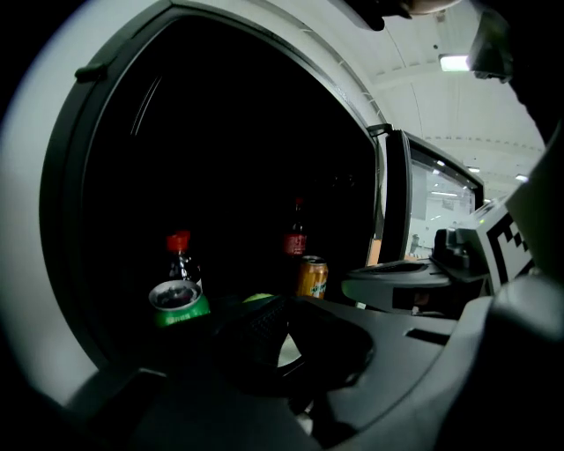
Input: Work out how far the spot at pixel (177, 311) is from the camera's viewpoint. I need it in centimeters.
Output: ~8.3 cm
Input: Estimate how far the spot at pixel (177, 311) lies from the spot at pixel (376, 288) in the physical scene. I need it in centimeters.
Output: ~18.3 cm
Input: Verify: the spot at pixel (347, 286) has smaller depth from the camera than the spot at pixel (381, 283). Return a boolean.
Output: false
Input: From this vantage point, how far off is the spot at pixel (376, 288), in centimeters?
Output: ~10.8 cm
Input: 5 cm — is the spot at pixel (384, 303) closer than that to the camera? Return a boolean.
Output: false
